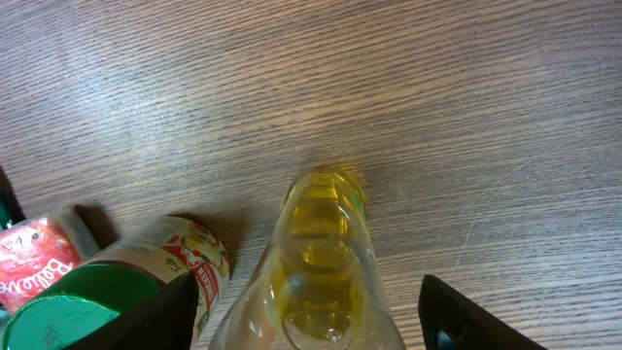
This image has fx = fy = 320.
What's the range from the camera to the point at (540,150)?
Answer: 6.6 in
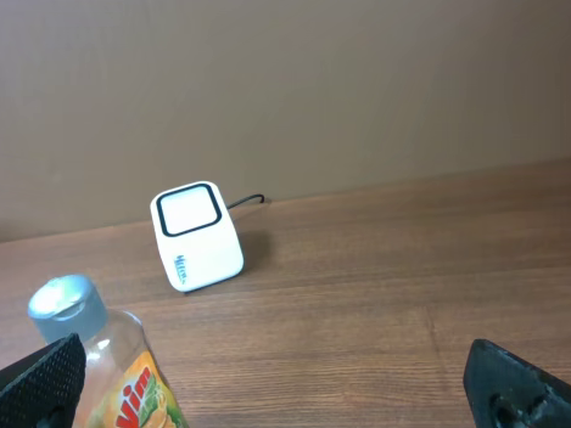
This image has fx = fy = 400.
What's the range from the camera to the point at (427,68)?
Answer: 21.3 in
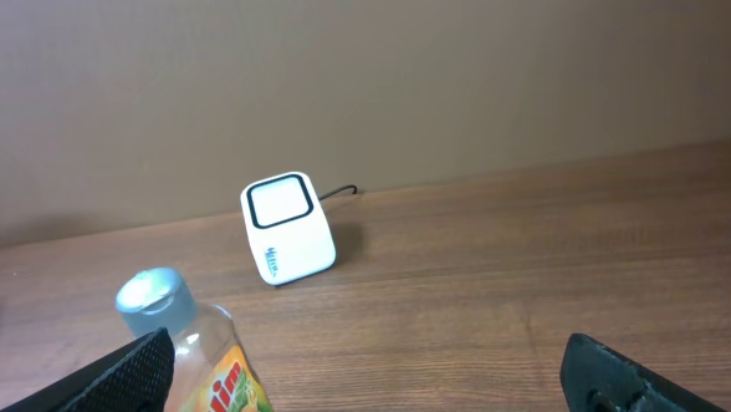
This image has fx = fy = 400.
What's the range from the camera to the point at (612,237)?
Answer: 16.5 in
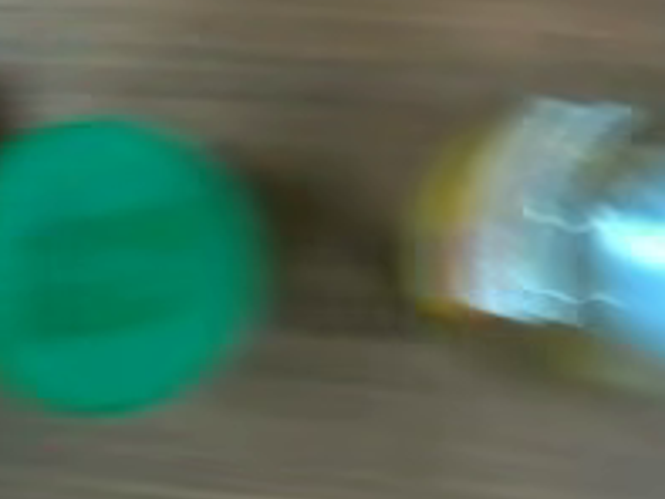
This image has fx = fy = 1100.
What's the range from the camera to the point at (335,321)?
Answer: 12.5 in
